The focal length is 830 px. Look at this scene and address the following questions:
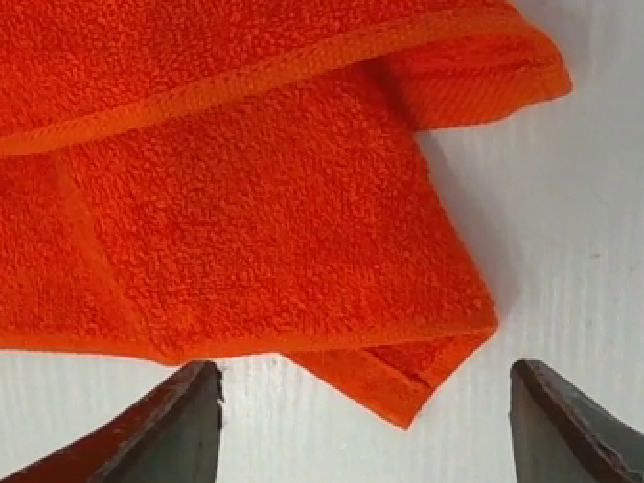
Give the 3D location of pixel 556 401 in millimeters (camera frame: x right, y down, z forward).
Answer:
(34, 23, 116)

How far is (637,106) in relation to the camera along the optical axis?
0.613ft

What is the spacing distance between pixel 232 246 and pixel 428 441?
0.252 ft

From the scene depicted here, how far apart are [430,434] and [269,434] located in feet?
0.15

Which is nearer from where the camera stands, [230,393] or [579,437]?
[579,437]

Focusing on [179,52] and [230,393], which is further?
[230,393]

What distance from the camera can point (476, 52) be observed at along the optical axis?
18.3 centimetres

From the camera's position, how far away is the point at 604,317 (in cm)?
20.2

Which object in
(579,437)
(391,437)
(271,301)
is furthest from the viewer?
(391,437)

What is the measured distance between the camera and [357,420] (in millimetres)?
229

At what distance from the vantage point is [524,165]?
198mm

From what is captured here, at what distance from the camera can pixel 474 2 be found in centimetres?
17.2

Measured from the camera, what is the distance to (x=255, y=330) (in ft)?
0.69

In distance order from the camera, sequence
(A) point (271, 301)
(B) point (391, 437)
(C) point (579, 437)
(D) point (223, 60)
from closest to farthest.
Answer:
(C) point (579, 437) → (D) point (223, 60) → (A) point (271, 301) → (B) point (391, 437)

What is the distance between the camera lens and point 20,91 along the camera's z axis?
0.20m

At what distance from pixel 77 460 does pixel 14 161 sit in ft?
0.46

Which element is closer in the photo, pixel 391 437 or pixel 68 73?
pixel 68 73

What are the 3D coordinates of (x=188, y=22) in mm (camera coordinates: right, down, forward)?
(-28, -47, 184)

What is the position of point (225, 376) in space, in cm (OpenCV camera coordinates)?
(-2.7, 3.9, 23.7)

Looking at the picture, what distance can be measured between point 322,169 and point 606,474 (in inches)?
4.76

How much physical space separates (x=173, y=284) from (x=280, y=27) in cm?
7.0

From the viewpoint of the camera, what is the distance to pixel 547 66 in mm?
181

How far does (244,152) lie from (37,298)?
0.08 metres
